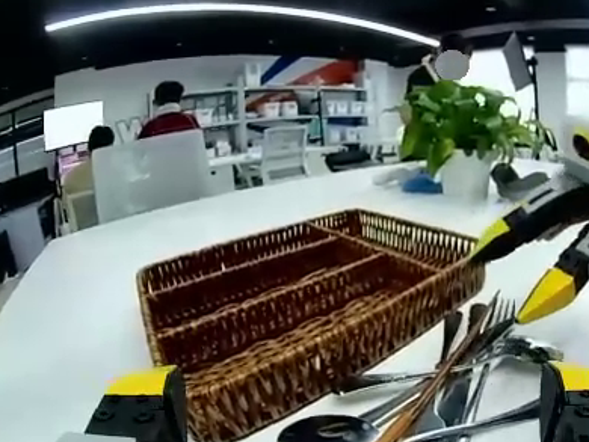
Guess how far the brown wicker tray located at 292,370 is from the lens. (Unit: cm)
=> It's roughly 18.9 cm from the lens.
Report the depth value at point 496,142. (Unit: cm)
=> It's roughly 59.0 cm from the lens.
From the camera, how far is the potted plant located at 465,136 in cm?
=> The potted plant located at 465,136 sits about 62.9 cm away.
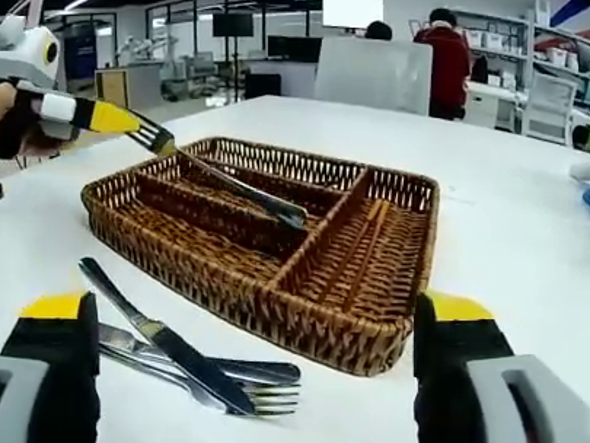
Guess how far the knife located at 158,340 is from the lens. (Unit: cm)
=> It's roughly 19.7 cm from the lens.
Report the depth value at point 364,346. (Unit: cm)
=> It's roughly 17.6 cm from the lens.
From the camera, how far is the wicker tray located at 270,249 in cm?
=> The wicker tray located at 270,249 sits about 28.9 cm away.
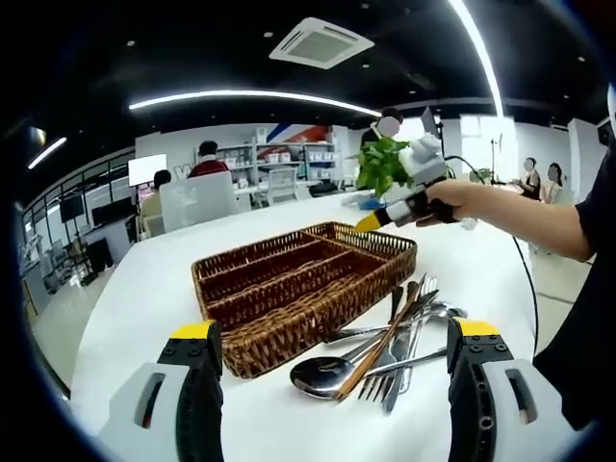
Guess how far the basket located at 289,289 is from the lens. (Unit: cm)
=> It's roughly 27.2 cm from the lens.
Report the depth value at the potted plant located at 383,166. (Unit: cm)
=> It's roughly 68.8 cm from the lens.
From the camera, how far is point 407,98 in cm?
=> Point 407,98 sits about 329.1 cm away.
